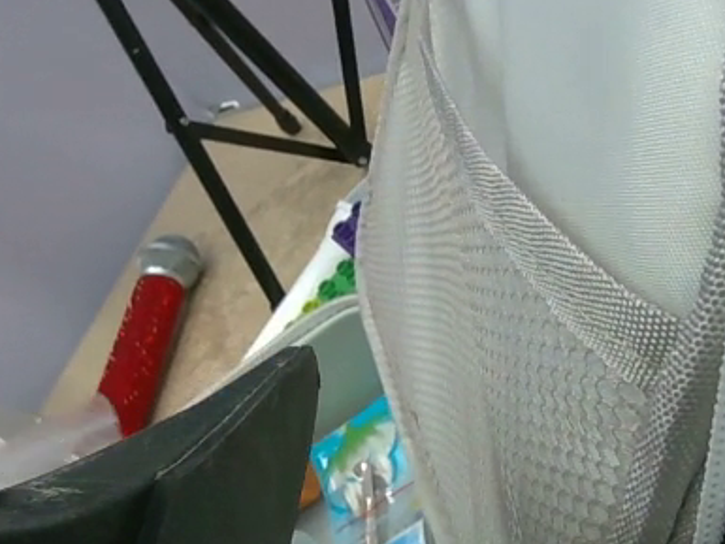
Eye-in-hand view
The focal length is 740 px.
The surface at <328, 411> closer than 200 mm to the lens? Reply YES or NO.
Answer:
NO
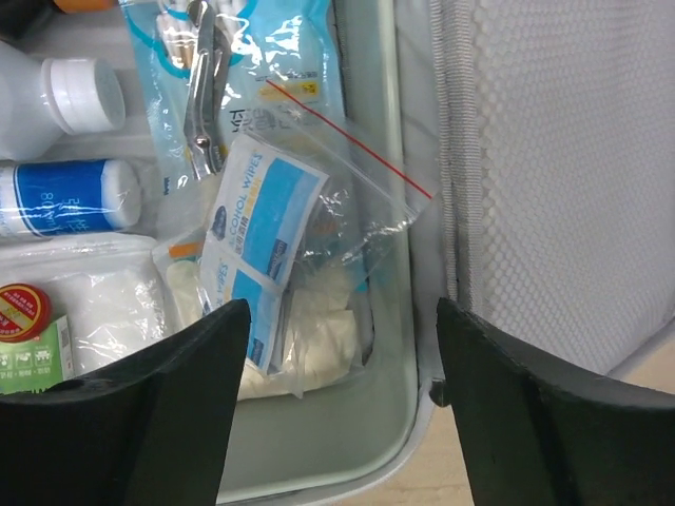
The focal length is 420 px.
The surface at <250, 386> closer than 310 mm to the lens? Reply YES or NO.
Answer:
YES
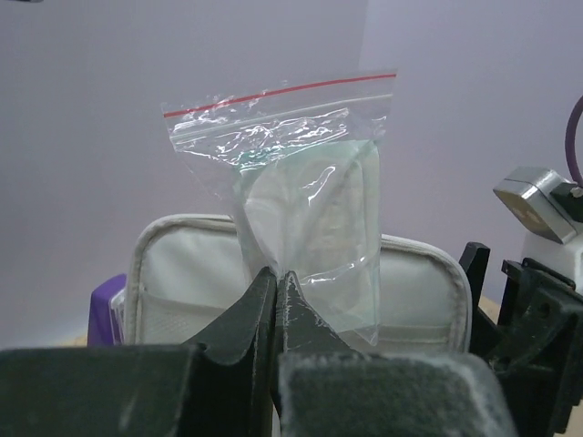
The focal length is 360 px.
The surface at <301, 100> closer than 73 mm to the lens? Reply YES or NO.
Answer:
NO
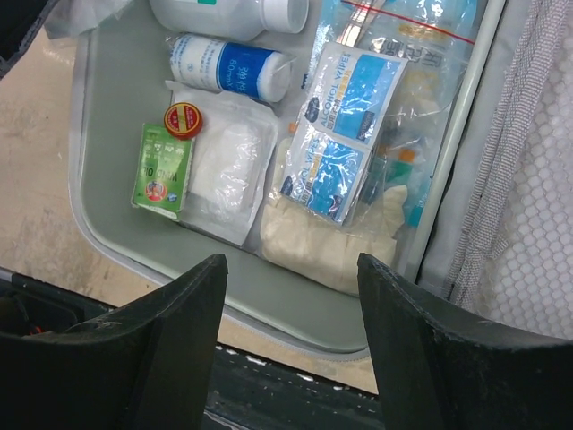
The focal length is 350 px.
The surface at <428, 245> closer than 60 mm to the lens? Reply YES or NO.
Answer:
NO
